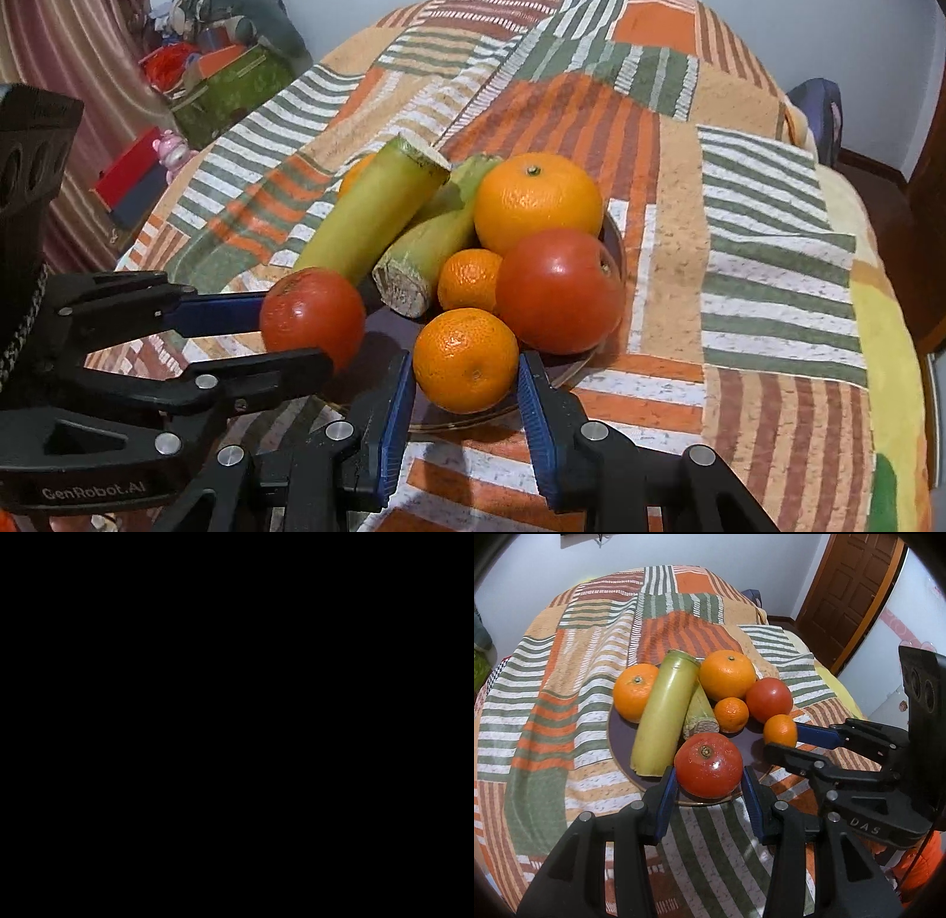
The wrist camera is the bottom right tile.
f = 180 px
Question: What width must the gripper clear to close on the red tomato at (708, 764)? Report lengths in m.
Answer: 0.044 m.

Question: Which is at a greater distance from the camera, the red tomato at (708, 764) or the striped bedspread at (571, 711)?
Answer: The striped bedspread.

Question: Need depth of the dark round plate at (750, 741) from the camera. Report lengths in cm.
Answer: 19.1 cm.

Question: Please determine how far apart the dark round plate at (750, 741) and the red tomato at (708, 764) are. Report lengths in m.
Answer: 0.097 m.

